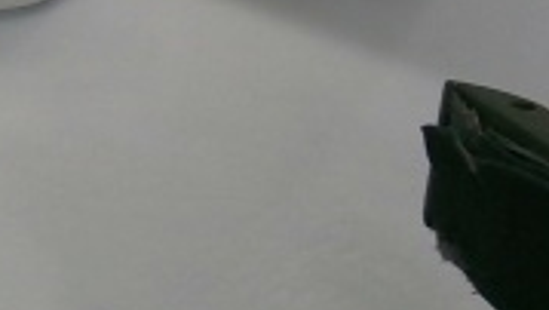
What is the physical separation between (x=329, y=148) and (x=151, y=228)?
0.207ft

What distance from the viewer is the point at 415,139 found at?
23.0 centimetres

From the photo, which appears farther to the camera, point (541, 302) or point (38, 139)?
point (38, 139)

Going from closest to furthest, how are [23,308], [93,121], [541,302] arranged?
[541,302], [23,308], [93,121]

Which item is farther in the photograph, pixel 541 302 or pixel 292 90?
pixel 292 90

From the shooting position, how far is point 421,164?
22.5cm

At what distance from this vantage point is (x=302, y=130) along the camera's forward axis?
0.750 feet

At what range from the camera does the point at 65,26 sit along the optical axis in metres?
0.24

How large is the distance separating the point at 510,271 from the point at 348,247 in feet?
0.40

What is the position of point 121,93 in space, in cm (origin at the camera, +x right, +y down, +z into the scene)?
(-5.4, -2.1, 23.1)

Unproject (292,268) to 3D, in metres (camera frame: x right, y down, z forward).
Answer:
(0.004, 0.033, 0.206)

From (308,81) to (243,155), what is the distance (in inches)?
1.45

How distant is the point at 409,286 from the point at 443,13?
0.10m

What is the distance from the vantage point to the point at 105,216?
0.21m

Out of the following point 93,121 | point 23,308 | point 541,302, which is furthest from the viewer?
point 93,121

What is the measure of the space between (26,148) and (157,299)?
0.227ft

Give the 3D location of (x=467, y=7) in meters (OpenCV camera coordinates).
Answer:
(0.068, -0.054, 0.257)

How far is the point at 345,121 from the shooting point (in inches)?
9.11

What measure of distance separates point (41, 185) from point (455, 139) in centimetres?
15.4

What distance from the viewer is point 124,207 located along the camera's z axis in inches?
8.31

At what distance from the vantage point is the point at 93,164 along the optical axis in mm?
217

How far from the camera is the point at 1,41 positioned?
0.24 meters
